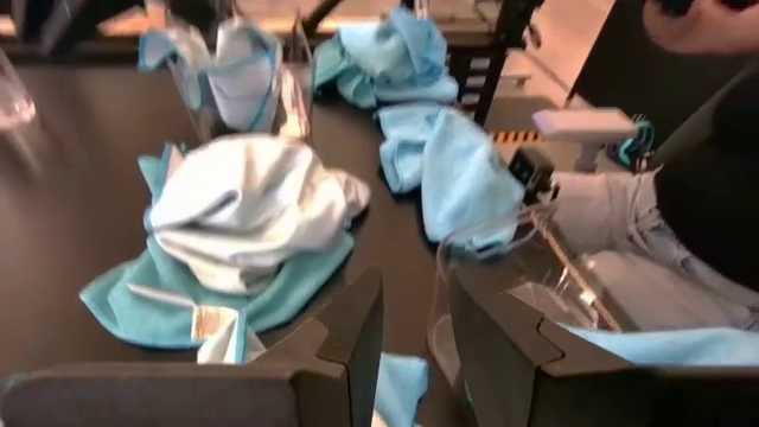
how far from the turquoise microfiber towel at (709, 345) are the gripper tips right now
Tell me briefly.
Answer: approx 24.8 centimetres
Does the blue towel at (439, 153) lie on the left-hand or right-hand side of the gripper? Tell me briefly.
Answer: My answer: right.
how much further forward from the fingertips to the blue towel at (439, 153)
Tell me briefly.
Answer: Approximately 36.1 centimetres.
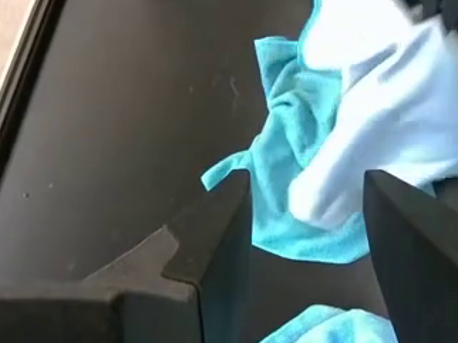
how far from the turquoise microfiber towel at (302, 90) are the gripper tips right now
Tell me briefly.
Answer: approx 39.2 centimetres
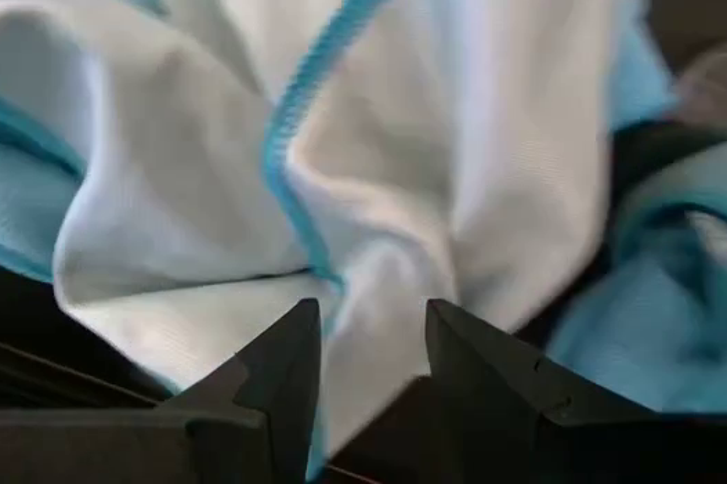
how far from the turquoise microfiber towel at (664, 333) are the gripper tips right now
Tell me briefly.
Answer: approx 12.3 centimetres
